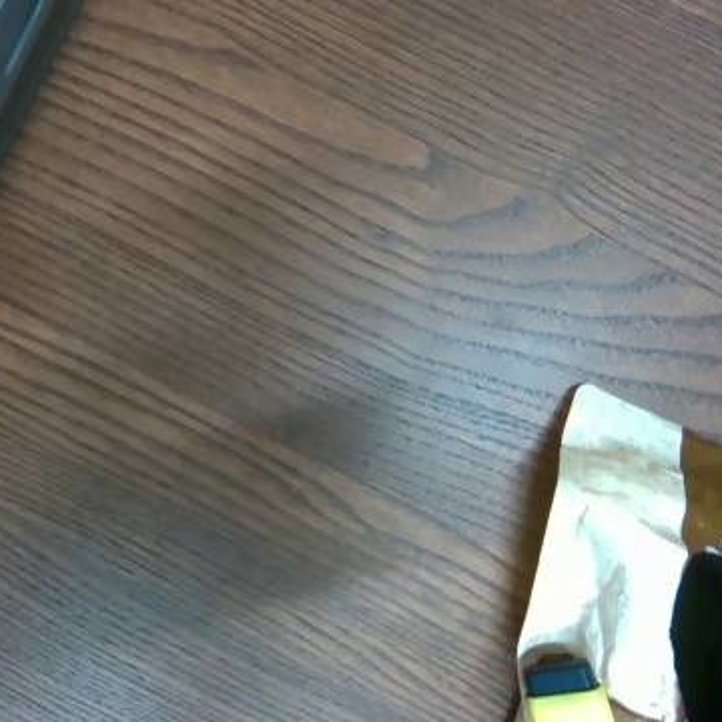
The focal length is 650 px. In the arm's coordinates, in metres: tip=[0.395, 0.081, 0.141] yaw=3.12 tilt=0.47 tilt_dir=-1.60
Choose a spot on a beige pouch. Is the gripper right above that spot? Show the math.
Beige pouch: at (664, 498)
Where the gripper would land: (294, 459)
Gap right in the image ≈ 0.129 m
Gap up in the image ≈ -0.010 m
Image right, in the arm's axes = (cos(yaw), sin(yaw)) = (cos(3.12), sin(3.12)) = (-1.000, 0.022)
Image up, in the arm's axes = (-sin(yaw), cos(yaw)) = (-0.022, -1.000)
Move = gap right × image right + gap up × image up = 0.129 × (-1.000, 0.022) + (-0.010) × (-0.022, -1.000) = (-0.129, 0.013) m
Target = tip + move = (0.395, 0.081) + (-0.129, 0.013) = (0.266, 0.094) m
Length of the move = √((-0.129)² + 0.013²) = 0.130 m
Lined up (within 0.02 m)? 0.130 ≥ 0.02, so no
